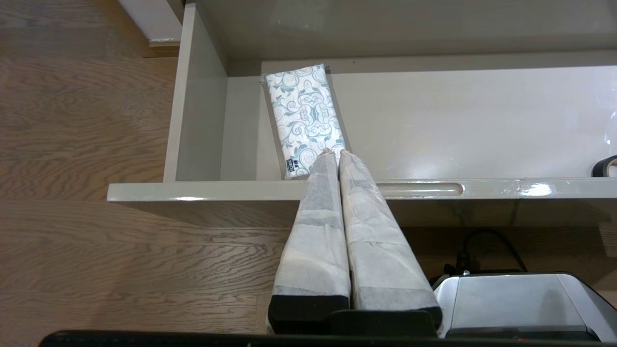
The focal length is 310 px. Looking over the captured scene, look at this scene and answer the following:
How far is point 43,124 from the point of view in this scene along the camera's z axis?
1067mm

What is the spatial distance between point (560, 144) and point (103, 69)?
1342 mm

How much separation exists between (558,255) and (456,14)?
74.9cm

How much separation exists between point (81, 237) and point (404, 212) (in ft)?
3.27

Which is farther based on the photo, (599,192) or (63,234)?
(63,234)

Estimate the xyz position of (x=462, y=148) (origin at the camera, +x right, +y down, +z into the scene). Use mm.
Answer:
(259, -51, 532)

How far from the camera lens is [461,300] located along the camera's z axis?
1.960ft

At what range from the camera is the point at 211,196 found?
1.050ft

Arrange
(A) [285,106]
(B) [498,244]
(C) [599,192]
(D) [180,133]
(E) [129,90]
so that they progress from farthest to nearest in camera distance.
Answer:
(E) [129,90] > (B) [498,244] > (A) [285,106] > (D) [180,133] > (C) [599,192]

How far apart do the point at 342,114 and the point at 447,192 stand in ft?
0.99

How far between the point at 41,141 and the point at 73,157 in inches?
5.48

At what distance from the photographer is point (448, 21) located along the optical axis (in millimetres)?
494

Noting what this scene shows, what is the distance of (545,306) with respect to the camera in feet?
1.92

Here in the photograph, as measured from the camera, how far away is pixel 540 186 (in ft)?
0.97

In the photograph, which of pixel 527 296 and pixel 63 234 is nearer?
pixel 527 296

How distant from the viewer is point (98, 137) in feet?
3.41

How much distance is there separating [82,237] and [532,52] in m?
1.23

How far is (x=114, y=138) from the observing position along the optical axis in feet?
3.39

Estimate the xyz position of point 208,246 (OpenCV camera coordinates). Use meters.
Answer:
(-0.292, 0.196, 0.914)

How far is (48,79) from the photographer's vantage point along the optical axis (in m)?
1.12

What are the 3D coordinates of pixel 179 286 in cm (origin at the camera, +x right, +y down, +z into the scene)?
(-36.6, 30.4, 88.6)

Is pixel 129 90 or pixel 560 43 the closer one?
pixel 560 43

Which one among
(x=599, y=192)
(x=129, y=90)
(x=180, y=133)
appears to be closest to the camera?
(x=599, y=192)
